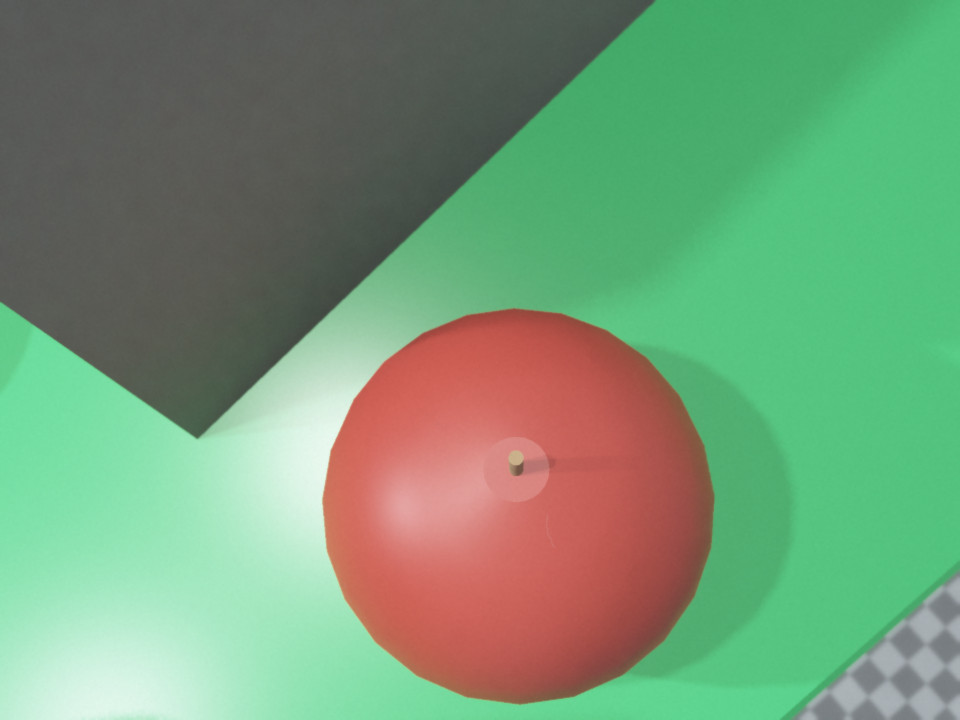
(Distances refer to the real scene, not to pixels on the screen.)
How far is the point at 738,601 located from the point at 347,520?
104 mm

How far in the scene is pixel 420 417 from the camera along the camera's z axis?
0.186 meters

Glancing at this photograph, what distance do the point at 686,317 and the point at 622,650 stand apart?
0.336ft

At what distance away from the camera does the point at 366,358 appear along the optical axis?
263 mm

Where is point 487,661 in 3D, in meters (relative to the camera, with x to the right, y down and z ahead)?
(0.001, 0.054, 0.183)

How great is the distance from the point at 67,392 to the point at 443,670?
0.133 m

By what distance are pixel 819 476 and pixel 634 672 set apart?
2.58 inches

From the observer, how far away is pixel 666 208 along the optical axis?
272mm

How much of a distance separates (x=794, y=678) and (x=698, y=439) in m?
0.075

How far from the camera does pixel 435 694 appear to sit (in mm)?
239

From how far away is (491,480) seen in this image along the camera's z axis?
7.03 inches

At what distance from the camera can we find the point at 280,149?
0.632 feet

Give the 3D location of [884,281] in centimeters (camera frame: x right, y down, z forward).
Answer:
(10.4, -2.0, 26.4)

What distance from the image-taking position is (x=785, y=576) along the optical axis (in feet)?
0.800

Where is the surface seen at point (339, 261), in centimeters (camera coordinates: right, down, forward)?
(-3.4, -2.4, 24.9)

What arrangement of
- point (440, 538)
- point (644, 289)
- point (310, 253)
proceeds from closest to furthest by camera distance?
point (440, 538)
point (310, 253)
point (644, 289)

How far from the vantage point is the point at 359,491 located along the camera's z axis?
7.45 inches

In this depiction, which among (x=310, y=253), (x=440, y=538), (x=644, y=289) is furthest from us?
(x=644, y=289)

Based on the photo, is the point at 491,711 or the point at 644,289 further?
the point at 644,289

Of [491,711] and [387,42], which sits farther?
[491,711]

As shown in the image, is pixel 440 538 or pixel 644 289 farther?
pixel 644 289

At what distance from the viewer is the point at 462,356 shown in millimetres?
192
